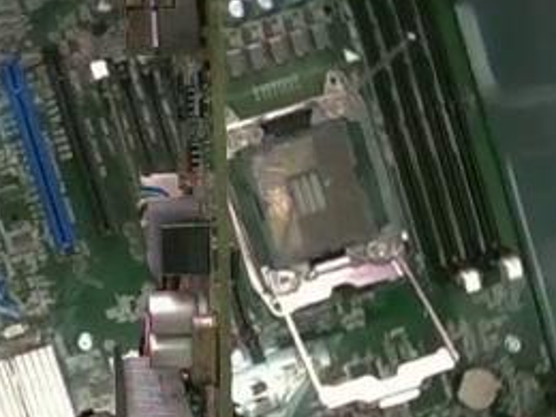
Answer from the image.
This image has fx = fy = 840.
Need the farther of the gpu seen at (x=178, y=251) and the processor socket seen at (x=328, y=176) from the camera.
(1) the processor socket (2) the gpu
(1)

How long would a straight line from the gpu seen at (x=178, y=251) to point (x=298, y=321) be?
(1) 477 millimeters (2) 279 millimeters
(2)

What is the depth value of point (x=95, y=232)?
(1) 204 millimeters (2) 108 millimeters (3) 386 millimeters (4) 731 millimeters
(3)

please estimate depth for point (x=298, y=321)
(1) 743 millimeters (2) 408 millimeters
(2)

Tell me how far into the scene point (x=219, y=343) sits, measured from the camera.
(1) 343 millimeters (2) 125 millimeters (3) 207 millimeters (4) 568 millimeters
(2)

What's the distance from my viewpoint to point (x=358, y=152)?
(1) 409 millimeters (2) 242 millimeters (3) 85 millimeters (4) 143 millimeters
(1)

